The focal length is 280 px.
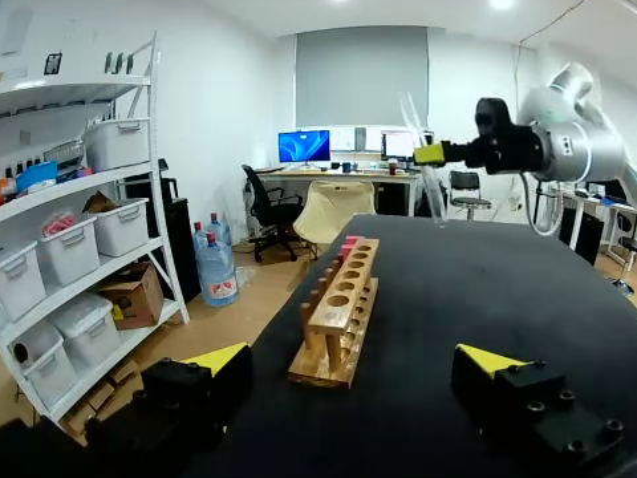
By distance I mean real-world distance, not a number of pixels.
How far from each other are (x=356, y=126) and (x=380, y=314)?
9.258 ft

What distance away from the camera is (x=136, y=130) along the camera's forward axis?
1.09 metres

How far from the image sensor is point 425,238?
716 millimetres

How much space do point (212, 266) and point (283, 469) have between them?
168.1cm

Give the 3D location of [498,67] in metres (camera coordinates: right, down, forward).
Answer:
(1.871, -1.908, 2.139)

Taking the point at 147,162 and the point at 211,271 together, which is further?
the point at 211,271

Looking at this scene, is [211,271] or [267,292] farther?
[267,292]

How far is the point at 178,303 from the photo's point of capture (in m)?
1.56

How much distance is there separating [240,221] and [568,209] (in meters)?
3.48

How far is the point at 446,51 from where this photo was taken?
2.27 m

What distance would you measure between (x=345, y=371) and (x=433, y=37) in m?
3.27

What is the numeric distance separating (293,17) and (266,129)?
1.33 m

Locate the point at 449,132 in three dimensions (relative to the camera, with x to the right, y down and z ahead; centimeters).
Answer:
(135.2, -115.0, 257.4)

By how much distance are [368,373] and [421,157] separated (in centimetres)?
27.5

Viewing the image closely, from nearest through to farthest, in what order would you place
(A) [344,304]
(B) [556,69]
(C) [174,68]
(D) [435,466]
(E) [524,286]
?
(D) [435,466] < (A) [344,304] < (E) [524,286] < (C) [174,68] < (B) [556,69]

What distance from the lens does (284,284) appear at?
2079mm

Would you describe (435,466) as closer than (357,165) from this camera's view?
Yes

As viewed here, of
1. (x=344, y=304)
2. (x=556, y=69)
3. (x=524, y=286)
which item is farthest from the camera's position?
(x=556, y=69)

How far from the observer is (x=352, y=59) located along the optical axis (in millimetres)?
2604

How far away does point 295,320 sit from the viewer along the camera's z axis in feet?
1.29

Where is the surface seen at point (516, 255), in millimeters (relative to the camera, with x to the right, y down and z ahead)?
(487, 39, 565)

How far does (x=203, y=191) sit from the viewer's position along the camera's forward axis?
7.649 ft

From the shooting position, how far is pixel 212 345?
141.0 centimetres
